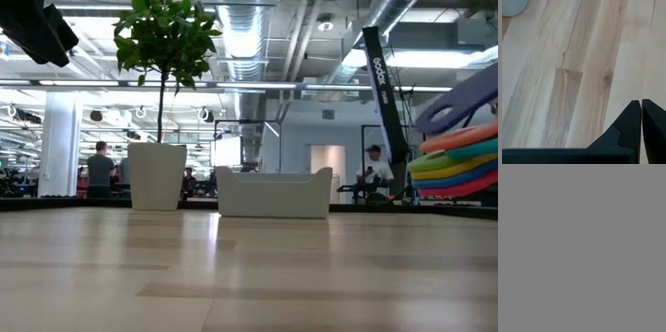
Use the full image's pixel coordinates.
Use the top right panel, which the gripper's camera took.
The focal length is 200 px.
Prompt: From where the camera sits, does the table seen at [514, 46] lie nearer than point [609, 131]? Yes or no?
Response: no

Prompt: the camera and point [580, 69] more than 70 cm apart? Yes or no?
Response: no

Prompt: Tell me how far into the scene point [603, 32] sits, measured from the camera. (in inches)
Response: about 12 in

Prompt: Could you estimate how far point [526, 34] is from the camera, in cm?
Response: about 33 cm

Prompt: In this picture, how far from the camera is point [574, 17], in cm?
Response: about 33 cm

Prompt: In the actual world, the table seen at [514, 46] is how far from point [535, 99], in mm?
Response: about 90 mm

